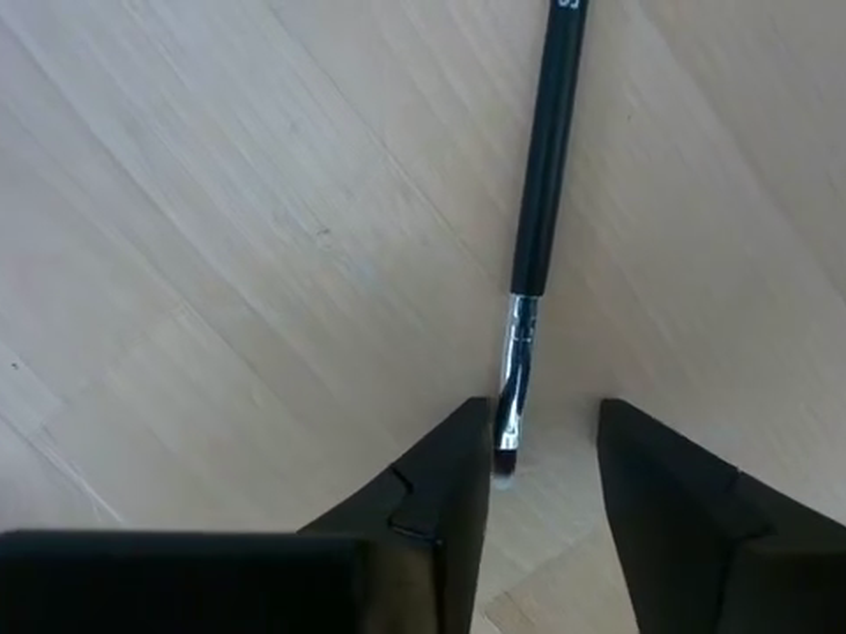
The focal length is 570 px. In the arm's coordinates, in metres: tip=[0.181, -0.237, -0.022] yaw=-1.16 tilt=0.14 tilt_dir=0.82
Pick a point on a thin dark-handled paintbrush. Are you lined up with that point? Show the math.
Thin dark-handled paintbrush: at (538, 176)
Where the gripper would land: (542, 422)
Offset right in the picture ≈ -0.001 m
Offset up in the picture ≈ 0.045 m
Picture right, in the arm's axes = (cos(yaw), sin(yaw)) = (cos(-1.16), sin(-1.16)) = (0.399, -0.917)
Picture up, in the arm's axes = (-sin(yaw), cos(yaw)) = (0.917, 0.399)
Move = offset right * picture right + offset up * picture up = -0.001 * (0.399, -0.917) + 0.045 * (0.917, 0.399) = (0.041, 0.019) m
Target = tip + move = (0.181, -0.237) + (0.041, 0.019) = (0.222, -0.218) m
Length of the move = sqrt(0.041^2 + 0.019^2) = 0.045 m
Lined up (within 0.02 m)? 0.045 >= 0.02, so no
